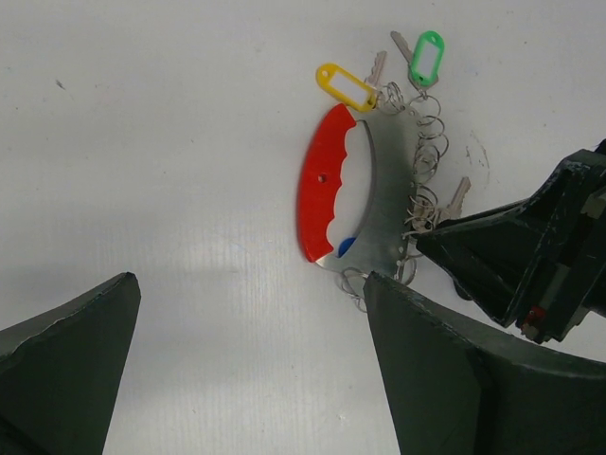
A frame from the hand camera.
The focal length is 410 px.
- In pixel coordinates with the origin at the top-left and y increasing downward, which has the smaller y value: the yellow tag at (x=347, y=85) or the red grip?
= the yellow tag
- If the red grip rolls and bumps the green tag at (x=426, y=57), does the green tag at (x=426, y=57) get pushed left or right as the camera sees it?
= right
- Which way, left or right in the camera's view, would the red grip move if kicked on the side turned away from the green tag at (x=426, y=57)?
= right
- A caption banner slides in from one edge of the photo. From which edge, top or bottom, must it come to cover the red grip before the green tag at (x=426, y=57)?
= bottom
